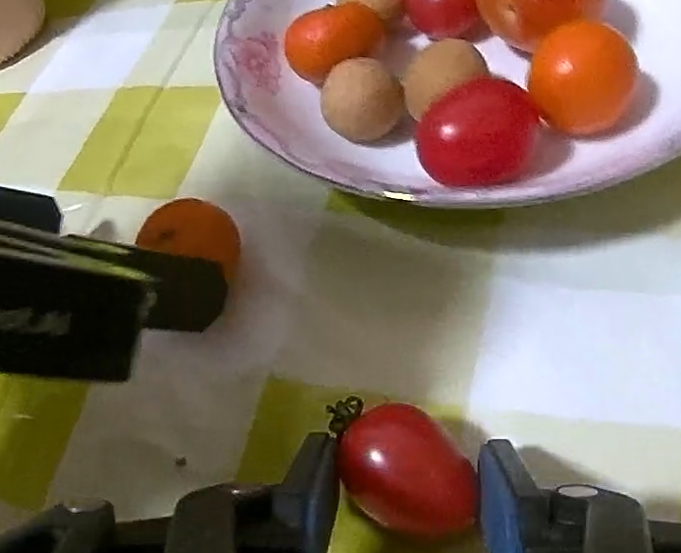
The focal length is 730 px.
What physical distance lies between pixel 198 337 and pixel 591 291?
0.376 feet

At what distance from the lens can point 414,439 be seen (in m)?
0.14

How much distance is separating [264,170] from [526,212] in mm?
91

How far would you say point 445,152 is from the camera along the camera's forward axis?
193mm

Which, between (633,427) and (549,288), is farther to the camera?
(549,288)

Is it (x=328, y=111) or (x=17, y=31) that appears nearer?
(x=328, y=111)

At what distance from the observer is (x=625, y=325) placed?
0.18 m

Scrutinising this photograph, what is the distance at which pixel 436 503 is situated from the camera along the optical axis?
0.443 ft

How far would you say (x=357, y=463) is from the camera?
0.14 m

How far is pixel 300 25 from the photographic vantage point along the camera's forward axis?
0.23 m

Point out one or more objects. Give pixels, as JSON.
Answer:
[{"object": "dried green stem", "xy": [345, 414]}]

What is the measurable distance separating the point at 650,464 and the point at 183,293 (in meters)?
0.12

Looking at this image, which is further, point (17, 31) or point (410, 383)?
point (17, 31)

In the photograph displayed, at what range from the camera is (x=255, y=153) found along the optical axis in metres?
0.25

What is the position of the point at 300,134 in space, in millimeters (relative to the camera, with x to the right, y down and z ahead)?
(-13, -44, 228)

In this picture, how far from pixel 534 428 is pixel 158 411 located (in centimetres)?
10.6

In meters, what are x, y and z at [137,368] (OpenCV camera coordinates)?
(-0.062, 0.028, 0.216)

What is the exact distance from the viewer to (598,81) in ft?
0.64
